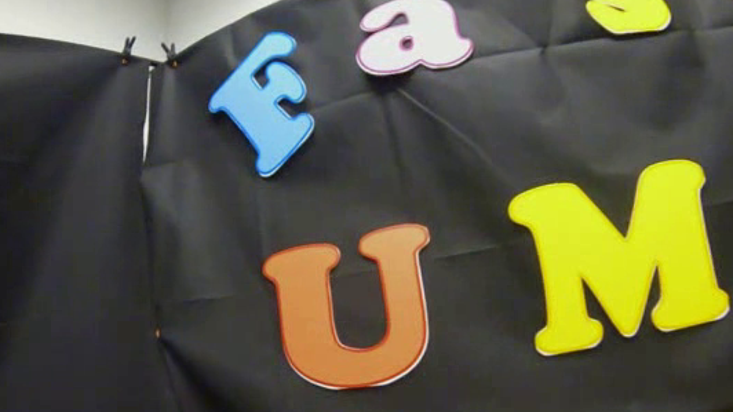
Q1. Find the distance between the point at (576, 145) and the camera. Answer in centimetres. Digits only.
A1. 61.9

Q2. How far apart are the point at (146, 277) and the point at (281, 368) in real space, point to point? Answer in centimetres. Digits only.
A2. 40.0

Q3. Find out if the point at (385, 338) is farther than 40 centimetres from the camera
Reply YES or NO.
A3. YES

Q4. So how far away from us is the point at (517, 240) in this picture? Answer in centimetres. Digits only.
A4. 63.7

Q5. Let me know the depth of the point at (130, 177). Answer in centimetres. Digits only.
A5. 92.2

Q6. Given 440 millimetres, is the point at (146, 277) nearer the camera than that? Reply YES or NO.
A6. NO

